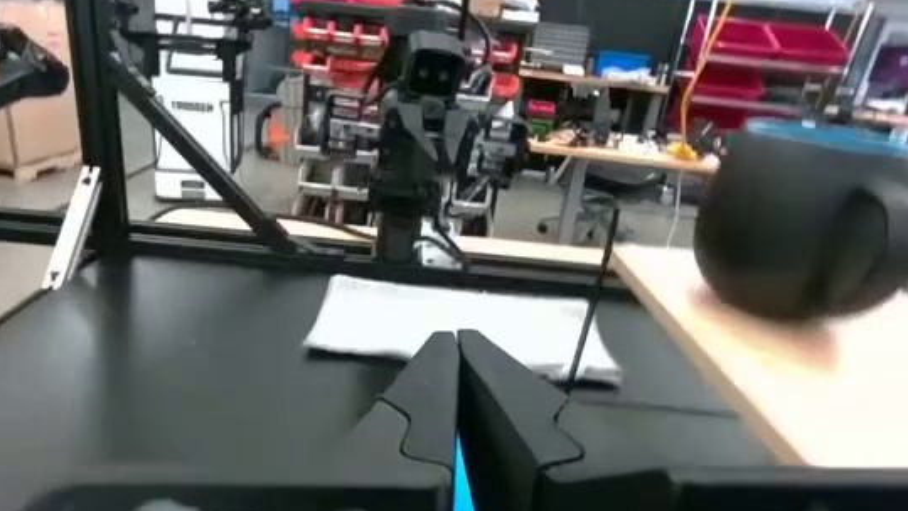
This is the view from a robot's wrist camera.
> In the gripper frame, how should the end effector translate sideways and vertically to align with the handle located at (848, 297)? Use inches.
Right 8.7 inches, down 2.4 inches.
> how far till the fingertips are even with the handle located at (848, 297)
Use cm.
15.7 centimeters.
